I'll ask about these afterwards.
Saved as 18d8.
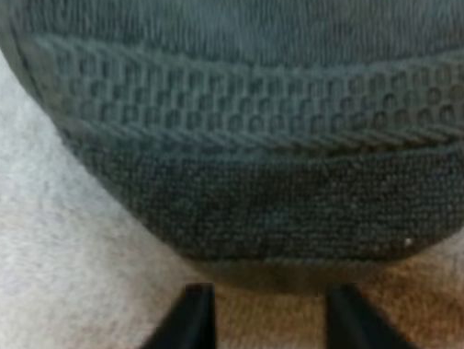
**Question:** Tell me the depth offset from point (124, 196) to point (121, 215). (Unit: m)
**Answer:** How much farther point (121, 215) is than point (124, 196) from the camera: 0.036 meters.

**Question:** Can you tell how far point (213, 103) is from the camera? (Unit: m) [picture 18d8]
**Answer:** The camera sees point (213, 103) at a depth of 0.152 meters.

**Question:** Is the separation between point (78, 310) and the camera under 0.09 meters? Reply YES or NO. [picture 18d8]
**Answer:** NO

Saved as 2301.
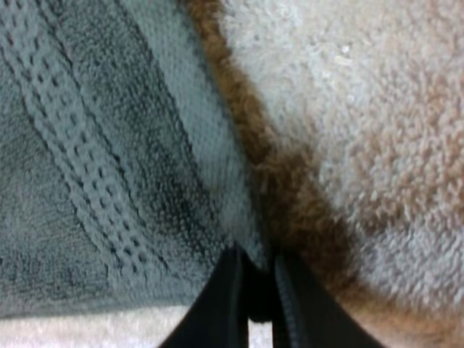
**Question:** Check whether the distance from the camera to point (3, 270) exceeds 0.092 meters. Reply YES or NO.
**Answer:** YES

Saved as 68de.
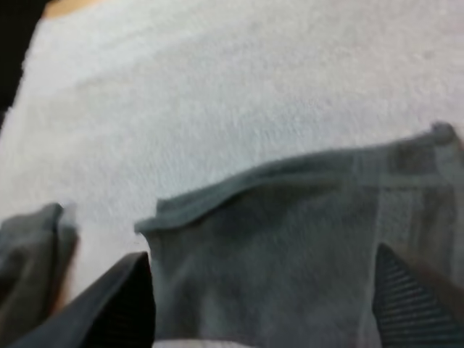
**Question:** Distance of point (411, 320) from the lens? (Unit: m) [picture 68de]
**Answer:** The estimated depth of point (411, 320) from the camera is 0.110 meters.

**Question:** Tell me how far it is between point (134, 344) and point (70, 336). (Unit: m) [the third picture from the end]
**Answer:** From point (134, 344) to point (70, 336) it is 0.022 meters.

